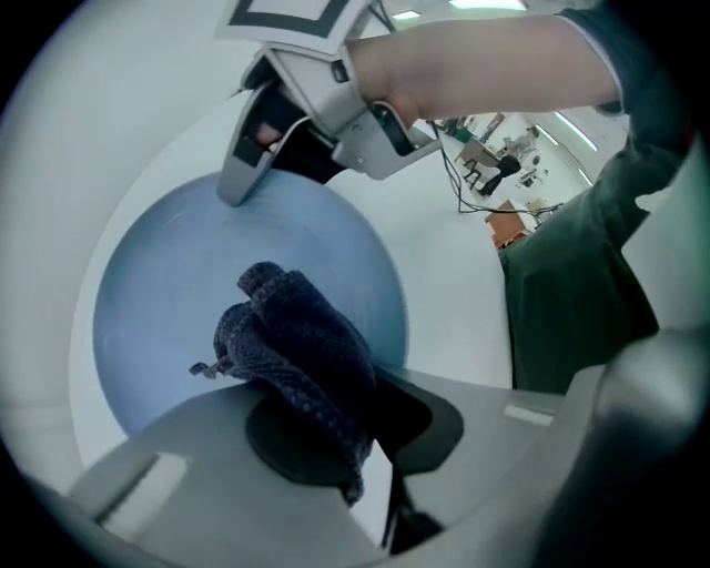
point column 406, row 141 depth (millimeters): 89
distance from camera to point column 269, row 169 (millimeters): 102
estimated 3D distance, point column 312, row 184 to point column 246, row 195 (millimeters): 55
